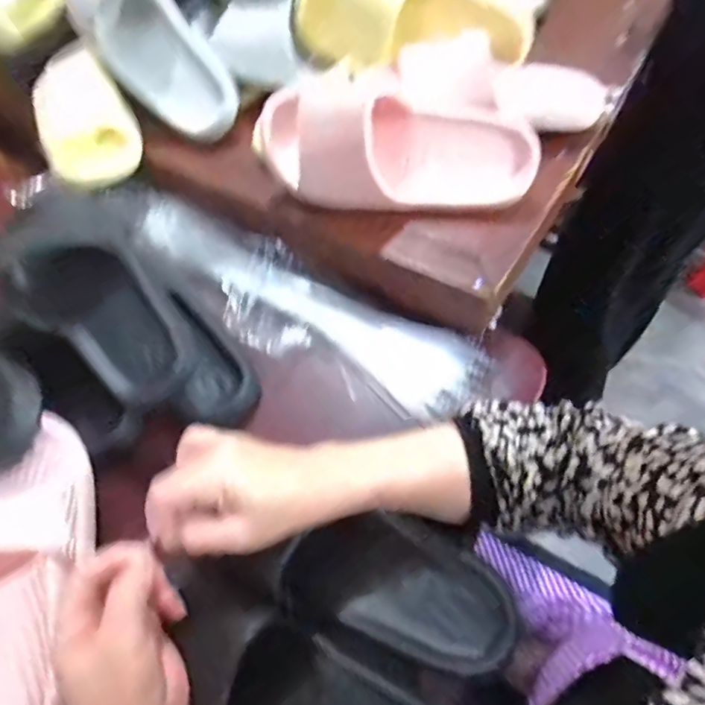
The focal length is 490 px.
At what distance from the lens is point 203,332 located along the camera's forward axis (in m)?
0.499

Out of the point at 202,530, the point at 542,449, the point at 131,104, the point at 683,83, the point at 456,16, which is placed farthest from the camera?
the point at 683,83

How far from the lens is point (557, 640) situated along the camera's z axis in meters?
0.494

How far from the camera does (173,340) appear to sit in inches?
16.10

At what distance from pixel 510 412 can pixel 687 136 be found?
113.5cm

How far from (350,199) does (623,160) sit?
1.163 metres

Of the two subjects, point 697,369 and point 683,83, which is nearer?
point 683,83

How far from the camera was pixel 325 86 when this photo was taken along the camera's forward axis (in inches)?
20.14

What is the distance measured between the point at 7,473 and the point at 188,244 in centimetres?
29.7

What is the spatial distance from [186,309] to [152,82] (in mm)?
269

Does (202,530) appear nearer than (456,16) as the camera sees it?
Yes

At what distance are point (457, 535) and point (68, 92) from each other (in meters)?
0.598

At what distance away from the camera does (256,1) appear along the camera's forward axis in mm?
571

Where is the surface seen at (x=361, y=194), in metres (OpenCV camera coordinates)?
(0.009, -0.145, 0.451)

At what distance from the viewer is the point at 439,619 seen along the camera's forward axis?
13.89 inches

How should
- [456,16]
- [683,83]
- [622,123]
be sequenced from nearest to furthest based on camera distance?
[456,16], [683,83], [622,123]

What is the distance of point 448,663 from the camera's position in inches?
13.23

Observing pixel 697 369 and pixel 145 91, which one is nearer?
pixel 145 91

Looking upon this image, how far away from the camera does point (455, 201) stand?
1.545 feet

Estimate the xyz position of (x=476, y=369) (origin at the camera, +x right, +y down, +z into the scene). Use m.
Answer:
(0.118, 0.016, 0.465)

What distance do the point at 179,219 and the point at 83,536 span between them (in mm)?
363

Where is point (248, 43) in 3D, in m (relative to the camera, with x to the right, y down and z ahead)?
(-0.121, -0.359, 0.568)

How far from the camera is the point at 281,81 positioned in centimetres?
55.1
